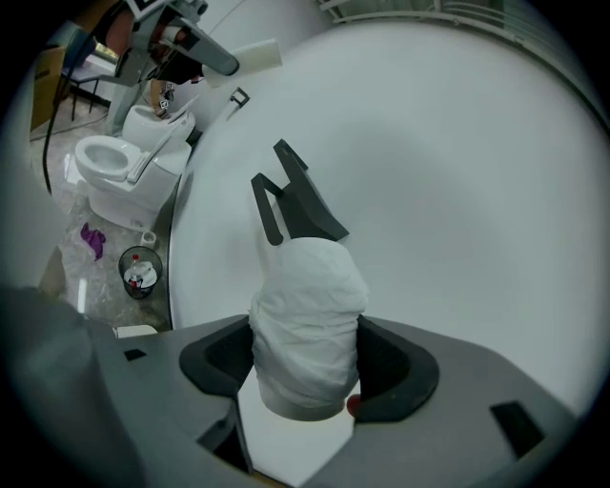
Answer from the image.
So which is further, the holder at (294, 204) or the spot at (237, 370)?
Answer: The holder at (294, 204)
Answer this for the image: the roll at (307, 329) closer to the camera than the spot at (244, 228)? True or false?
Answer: True
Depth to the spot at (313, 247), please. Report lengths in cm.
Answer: 9.6 cm
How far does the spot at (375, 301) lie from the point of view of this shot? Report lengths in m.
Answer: 0.177 m
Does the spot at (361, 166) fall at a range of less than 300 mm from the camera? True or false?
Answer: True
